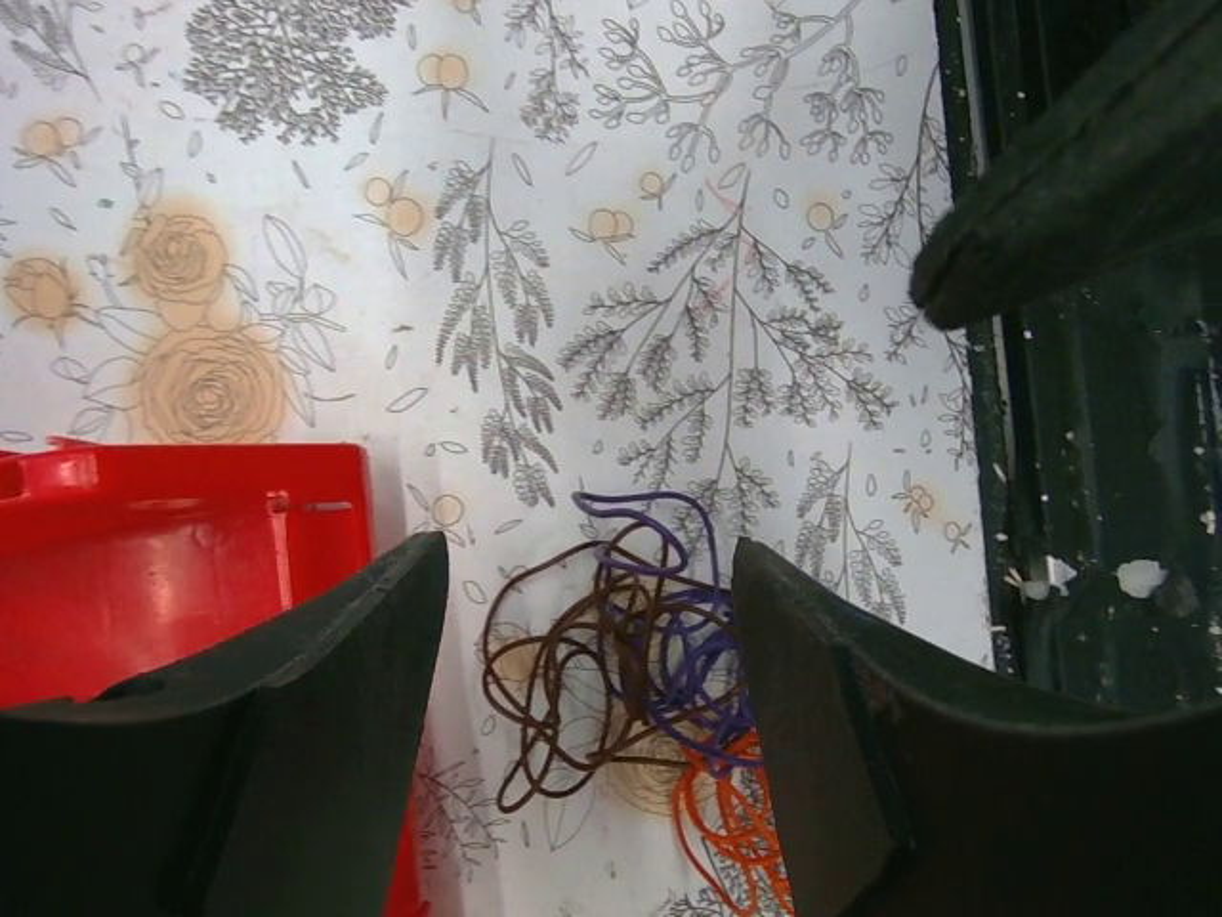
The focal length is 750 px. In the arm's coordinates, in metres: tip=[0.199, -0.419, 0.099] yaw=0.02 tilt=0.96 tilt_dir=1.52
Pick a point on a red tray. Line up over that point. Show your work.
Red tray: at (142, 553)
Where the gripper would land: (568, 544)
Offset right in the picture: about -0.122 m
Offset up in the picture: about -0.004 m
Picture right, in the arm's axes = (cos(yaw), sin(yaw)) = (cos(0.02), sin(0.02)) = (1.000, 0.020)
Picture up, in the arm's axes = (-sin(yaw), cos(yaw)) = (-0.020, 1.000)
Move = offset right * picture right + offset up * picture up = -0.122 * (1.000, 0.020) + (-0.004) * (-0.020, 1.000) = (-0.122, -0.006) m
New position = tip + move = (0.199, -0.419) + (-0.122, -0.006) = (0.077, -0.425) m
Distance to move = sqrt((-0.122)^2 + (-0.006)^2) = 0.122 m
Already lined up (within 0.02 m)? 0.122 >= 0.02, so no
